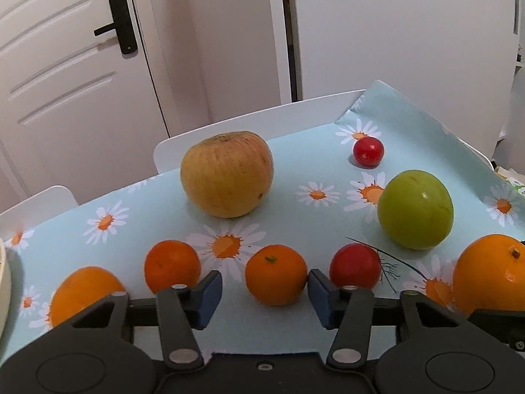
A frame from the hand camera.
[INFO] the large orange at pixel [276, 273] grip opening: 4 cm
[INFO] the large orange at pixel [276, 273] depth: 15 cm
[INFO] viewer distance to the red tomato at pixel [356, 263]: 15 cm
[INFO] distance camera to the green apple at pixel [416, 210]: 15 cm
